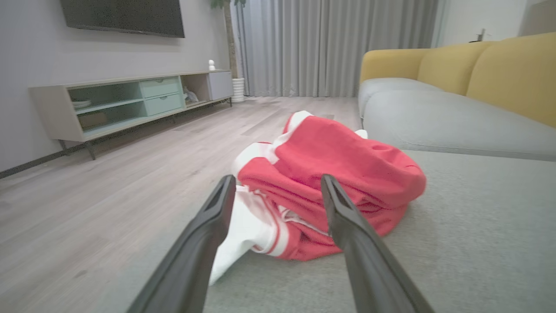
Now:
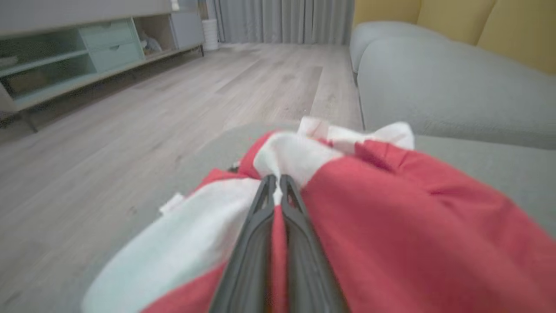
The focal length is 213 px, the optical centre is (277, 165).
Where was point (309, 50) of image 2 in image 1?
[323, 102]
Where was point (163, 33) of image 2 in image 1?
[201, 88]
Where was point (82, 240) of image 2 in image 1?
[136, 236]
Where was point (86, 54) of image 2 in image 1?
[142, 102]
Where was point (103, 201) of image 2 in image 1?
[152, 210]
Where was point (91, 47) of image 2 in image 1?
[146, 96]
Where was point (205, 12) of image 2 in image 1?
[235, 72]
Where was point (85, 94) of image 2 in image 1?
[134, 133]
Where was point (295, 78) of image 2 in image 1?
hidden
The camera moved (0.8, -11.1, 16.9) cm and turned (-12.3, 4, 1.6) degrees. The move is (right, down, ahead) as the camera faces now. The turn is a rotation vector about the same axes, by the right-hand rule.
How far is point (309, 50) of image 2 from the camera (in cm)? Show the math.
Match in image 1: (323, 102)
Lens distortion: small
Corrected for the turn = (323, 102) rotated by (12.3, -4, -1.6) degrees = (309, 48)
Disparity in y = 48 - 50 = -2 px, too small to triangulate
Depth by eye ~ 278.5 cm
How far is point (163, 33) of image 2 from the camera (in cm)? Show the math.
Match in image 1: (201, 88)
Lens distortion: small
Corrected for the turn = (201, 88) rotated by (12.3, -4, -1.6) degrees = (171, 30)
Disparity in x = 171 - 163 = 8 px, too small to triangulate
Depth by eye ~ 206.7 cm
